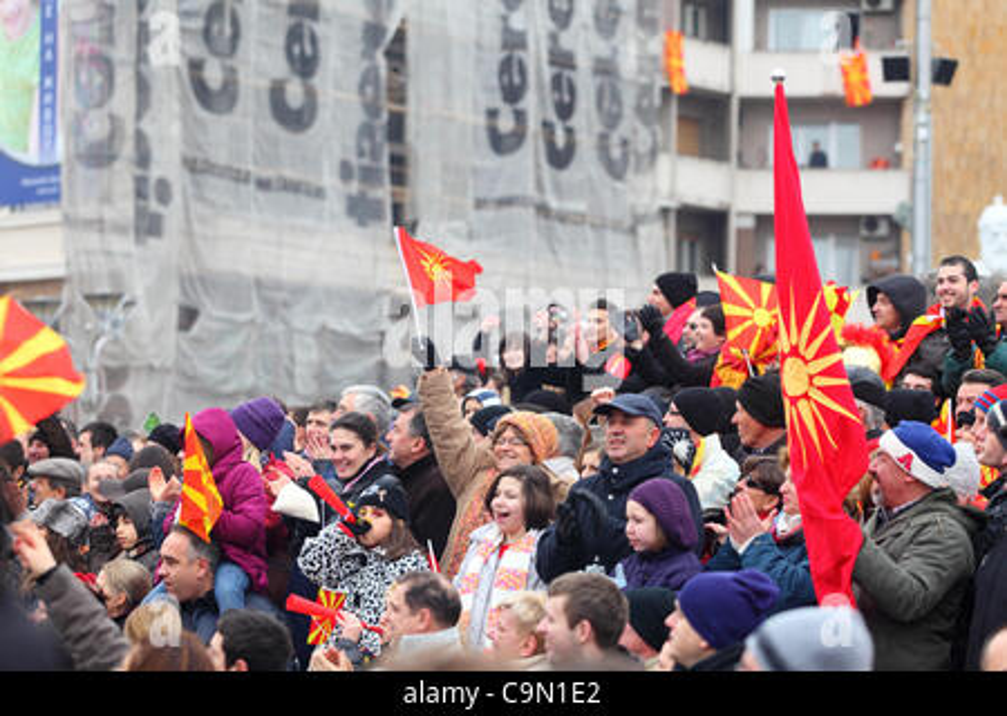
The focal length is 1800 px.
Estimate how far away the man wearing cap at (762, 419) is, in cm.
728.9
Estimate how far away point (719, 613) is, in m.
4.605
